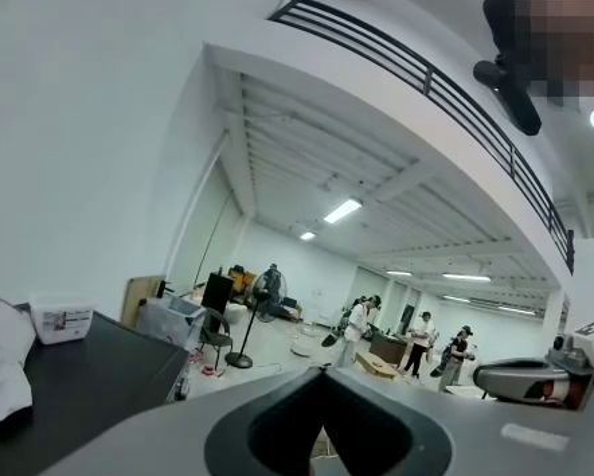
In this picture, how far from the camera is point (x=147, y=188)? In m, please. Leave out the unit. 1.25
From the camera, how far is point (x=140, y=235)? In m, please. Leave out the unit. 1.34
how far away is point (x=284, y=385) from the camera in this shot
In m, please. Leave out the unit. 0.08
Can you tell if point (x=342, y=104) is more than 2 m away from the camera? No
